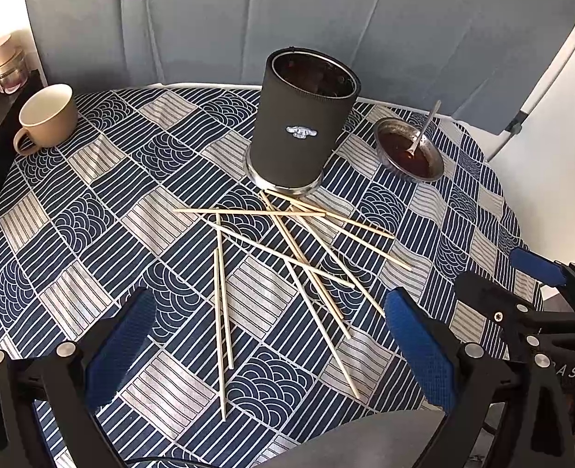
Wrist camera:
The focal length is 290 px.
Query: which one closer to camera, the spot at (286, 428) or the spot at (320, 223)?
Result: the spot at (286, 428)
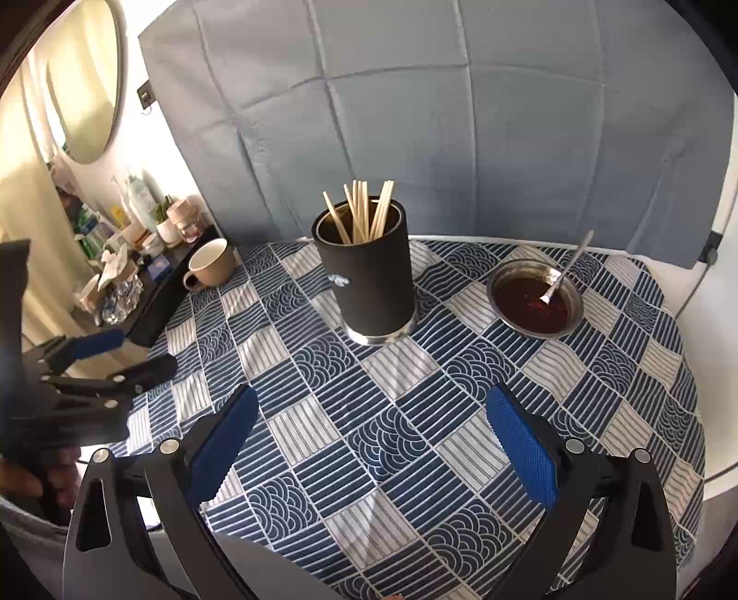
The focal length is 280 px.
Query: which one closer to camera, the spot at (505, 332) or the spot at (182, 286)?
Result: the spot at (505, 332)
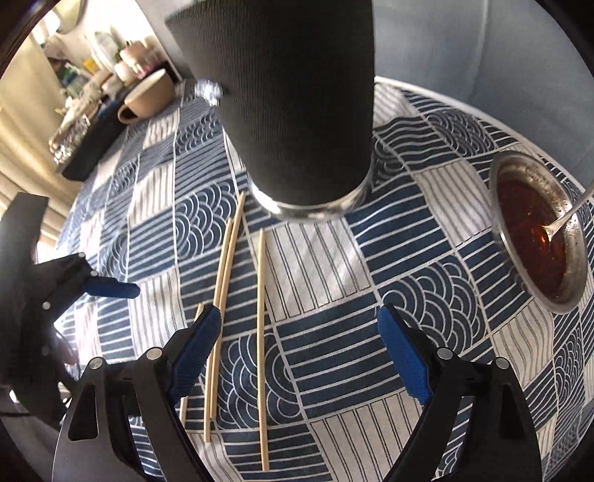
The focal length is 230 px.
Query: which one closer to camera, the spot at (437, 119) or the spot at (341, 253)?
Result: the spot at (341, 253)
